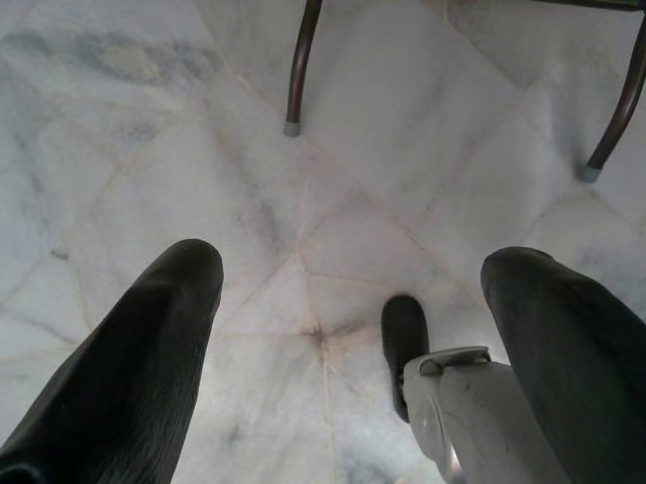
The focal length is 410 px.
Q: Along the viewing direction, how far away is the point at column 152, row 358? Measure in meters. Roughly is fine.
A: 0.06 m.
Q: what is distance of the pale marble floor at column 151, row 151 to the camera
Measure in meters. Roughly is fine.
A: 0.66 m.
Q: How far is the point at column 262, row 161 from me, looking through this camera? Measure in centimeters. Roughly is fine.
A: 65 cm.
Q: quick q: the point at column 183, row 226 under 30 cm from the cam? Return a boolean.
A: False
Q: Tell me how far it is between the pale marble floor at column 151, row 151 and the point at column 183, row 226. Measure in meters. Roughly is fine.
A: 0.13 m.
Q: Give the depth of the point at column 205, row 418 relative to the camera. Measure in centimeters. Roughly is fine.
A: 63 cm.
